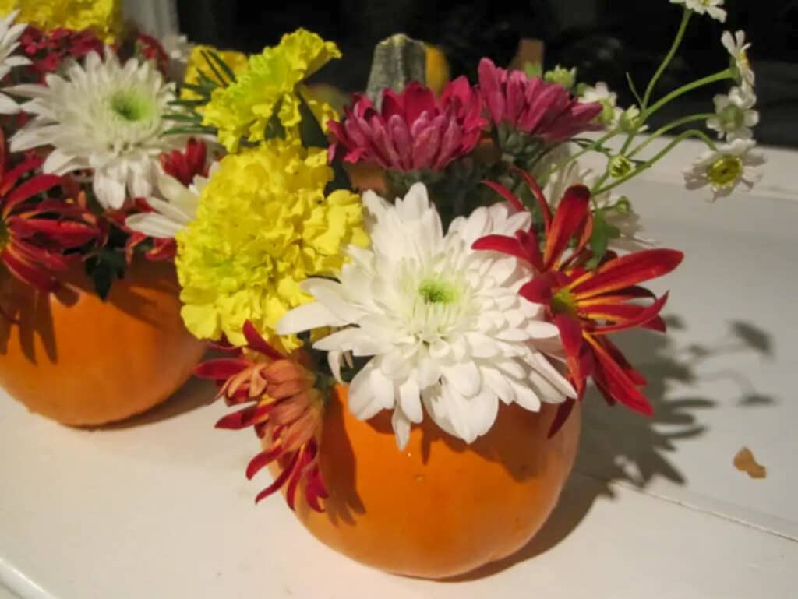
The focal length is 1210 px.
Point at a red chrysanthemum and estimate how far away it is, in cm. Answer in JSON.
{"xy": [588, 293], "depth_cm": 46.5}
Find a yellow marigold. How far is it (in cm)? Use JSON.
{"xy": [263, 239], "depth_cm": 45.8}
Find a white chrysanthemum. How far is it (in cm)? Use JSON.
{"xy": [435, 320], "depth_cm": 44.7}
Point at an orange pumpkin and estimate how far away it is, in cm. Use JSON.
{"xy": [437, 490], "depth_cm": 49.0}
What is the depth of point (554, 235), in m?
0.46
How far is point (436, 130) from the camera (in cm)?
44.8
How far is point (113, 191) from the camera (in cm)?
56.1
